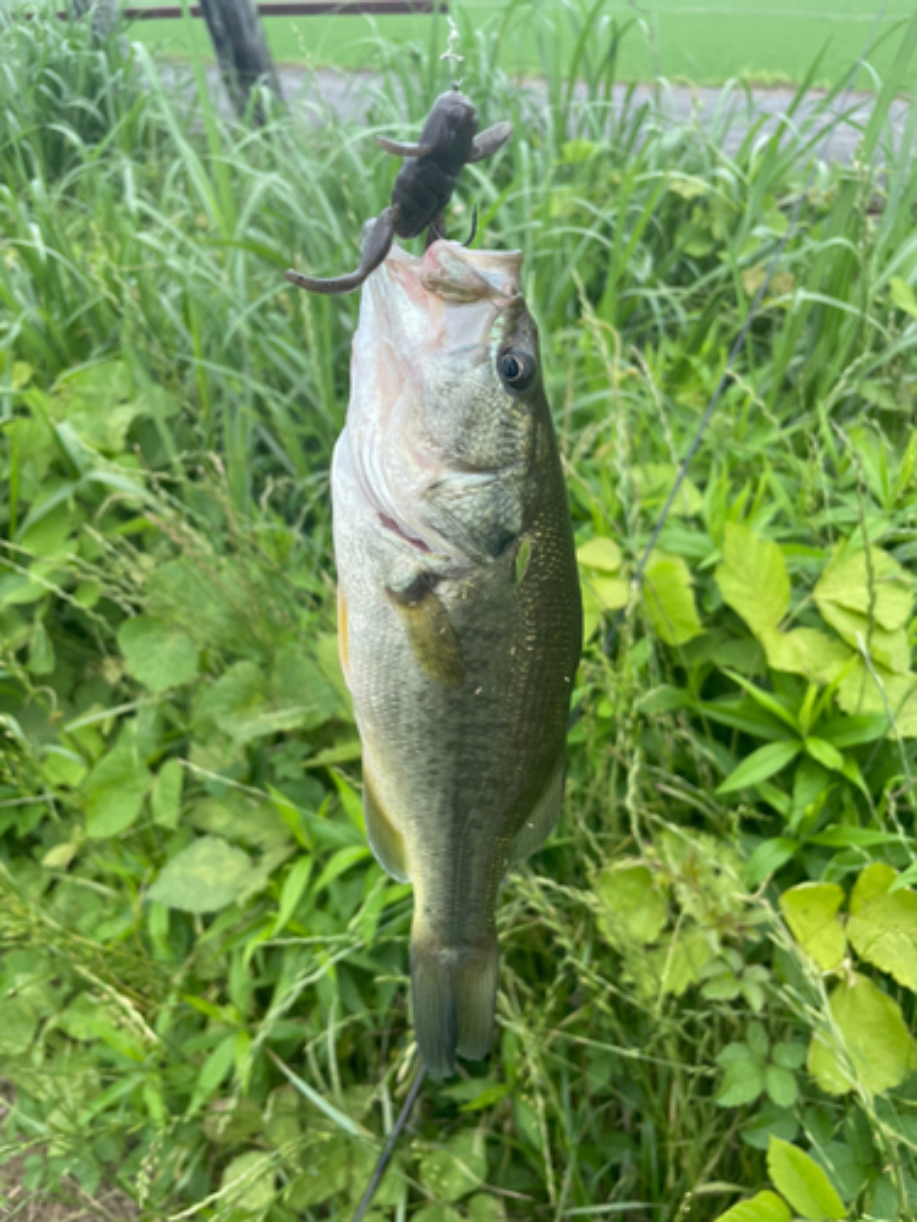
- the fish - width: 0.093 m
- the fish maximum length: 0.312 m
